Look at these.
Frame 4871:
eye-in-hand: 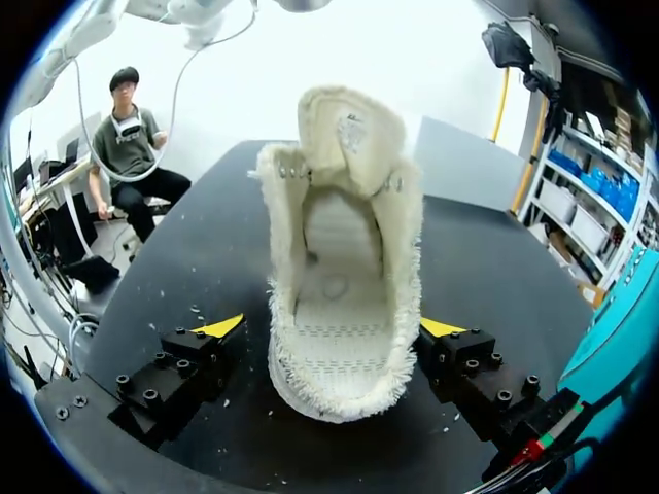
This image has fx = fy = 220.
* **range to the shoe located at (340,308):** 142 mm
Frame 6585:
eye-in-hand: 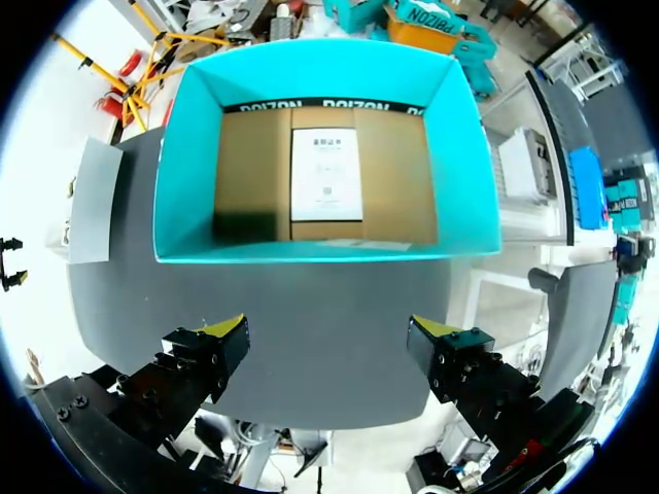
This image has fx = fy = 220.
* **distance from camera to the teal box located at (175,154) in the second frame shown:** 214 mm
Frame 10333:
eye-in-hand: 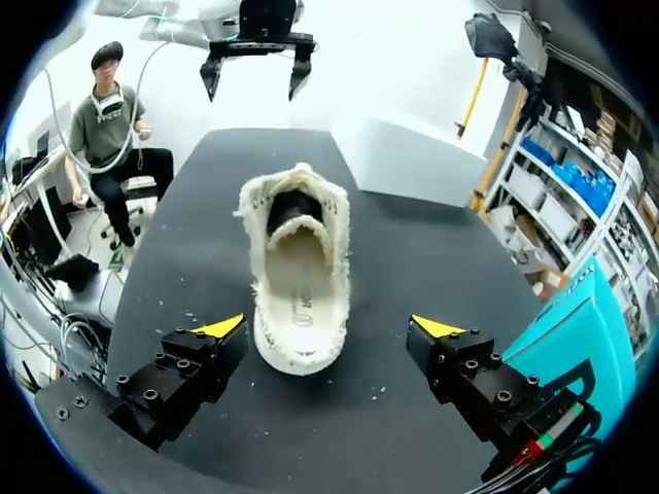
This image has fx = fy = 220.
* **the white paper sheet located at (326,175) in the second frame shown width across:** 112 mm
